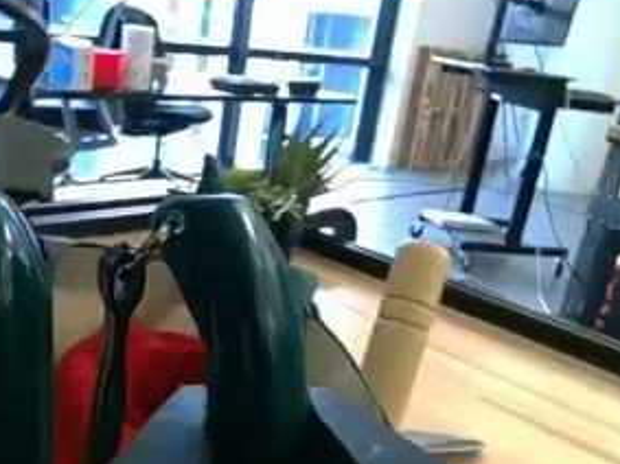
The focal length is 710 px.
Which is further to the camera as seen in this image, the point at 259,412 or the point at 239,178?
the point at 239,178

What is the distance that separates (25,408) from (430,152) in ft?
18.90

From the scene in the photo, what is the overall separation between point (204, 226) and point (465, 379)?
468 mm

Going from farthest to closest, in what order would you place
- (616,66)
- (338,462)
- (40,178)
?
(616,66)
(40,178)
(338,462)

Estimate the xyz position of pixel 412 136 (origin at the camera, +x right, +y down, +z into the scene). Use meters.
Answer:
(0.765, -0.722, 5.729)

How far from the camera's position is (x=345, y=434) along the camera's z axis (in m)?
0.09

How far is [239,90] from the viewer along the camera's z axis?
10.544 feet

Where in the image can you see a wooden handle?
(415, 314)

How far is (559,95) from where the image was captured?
364.2 centimetres

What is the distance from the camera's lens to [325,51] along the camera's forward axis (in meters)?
5.45

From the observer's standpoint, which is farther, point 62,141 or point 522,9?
point 522,9

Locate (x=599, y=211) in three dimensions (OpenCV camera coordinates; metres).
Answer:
(1.233, -0.080, 3.309)

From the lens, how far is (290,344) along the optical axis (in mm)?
94

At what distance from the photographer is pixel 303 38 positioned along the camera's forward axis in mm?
5310

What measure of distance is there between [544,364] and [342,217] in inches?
11.90

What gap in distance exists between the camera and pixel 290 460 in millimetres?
90

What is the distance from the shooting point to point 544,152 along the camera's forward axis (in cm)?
379.6

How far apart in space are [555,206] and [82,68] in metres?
2.78
